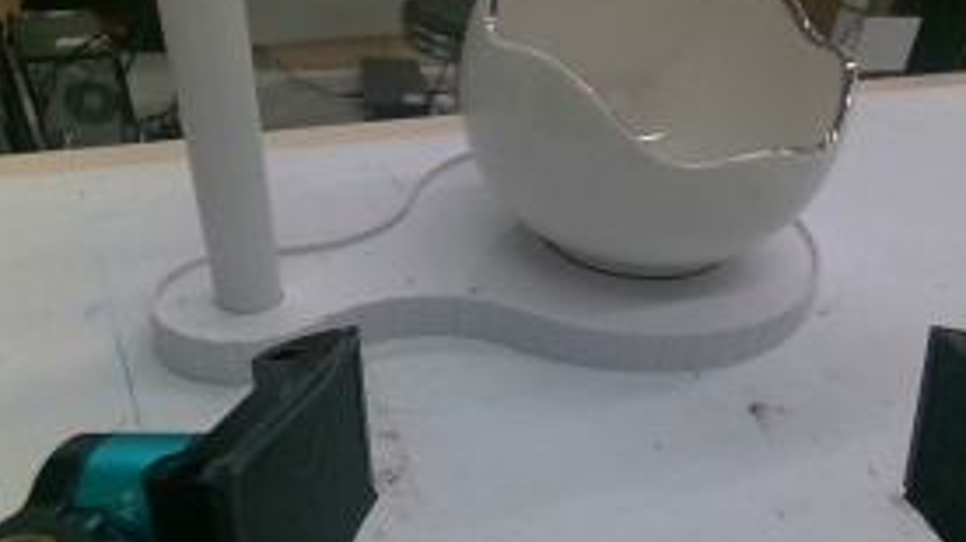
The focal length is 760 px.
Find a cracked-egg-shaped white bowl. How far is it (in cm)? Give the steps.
Pixel: (659, 82)
Edge pixels: (463, 111), (845, 111)
Apparent size = 845 - 463 = 382 px
True size ≈ 12.9 cm
Depth = focal length · true size / apparent size = 760 · 12.9 / 382 = 25.7 cm
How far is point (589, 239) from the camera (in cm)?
25.1
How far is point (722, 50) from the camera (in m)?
0.28
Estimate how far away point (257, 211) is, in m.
0.22
